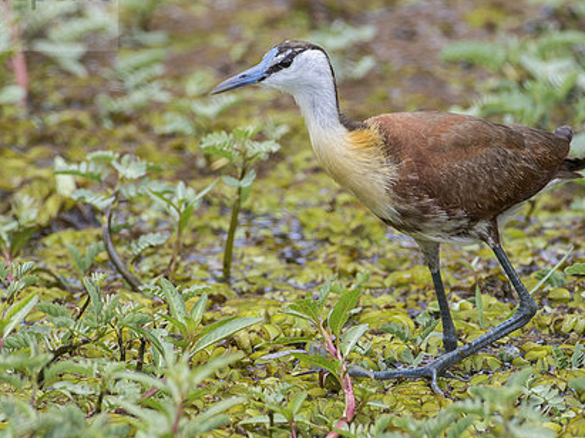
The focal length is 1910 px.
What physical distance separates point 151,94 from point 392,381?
6.22 m

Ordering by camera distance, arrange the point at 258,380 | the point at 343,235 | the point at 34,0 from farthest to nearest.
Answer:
the point at 34,0
the point at 343,235
the point at 258,380

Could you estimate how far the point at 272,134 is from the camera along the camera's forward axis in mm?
11023

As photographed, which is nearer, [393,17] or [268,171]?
[268,171]

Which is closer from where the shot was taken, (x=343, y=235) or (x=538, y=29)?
(x=343, y=235)

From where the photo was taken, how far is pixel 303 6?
691 inches

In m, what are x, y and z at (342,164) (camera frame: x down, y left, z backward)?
(-0.25, -0.22, -8.56)

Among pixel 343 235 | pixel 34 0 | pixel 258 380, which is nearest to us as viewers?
pixel 258 380

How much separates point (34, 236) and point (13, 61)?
379 centimetres

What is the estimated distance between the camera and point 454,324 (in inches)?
388

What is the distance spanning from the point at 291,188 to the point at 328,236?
1.24 metres

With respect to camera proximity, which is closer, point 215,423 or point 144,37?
point 215,423

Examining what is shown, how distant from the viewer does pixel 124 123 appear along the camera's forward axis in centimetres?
1461

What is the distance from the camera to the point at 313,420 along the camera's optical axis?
26.1 ft

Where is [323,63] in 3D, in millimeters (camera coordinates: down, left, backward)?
(-718, -144, -8800)

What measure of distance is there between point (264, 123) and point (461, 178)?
5460 millimetres

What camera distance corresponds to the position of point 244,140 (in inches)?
393

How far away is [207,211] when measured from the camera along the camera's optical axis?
41.1 feet

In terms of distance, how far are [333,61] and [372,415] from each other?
312 inches

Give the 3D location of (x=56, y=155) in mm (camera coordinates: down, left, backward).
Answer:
(-447, 1669, -13531)

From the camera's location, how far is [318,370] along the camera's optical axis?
8.86m

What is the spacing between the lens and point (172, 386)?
630 centimetres

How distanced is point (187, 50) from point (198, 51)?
0.47ft
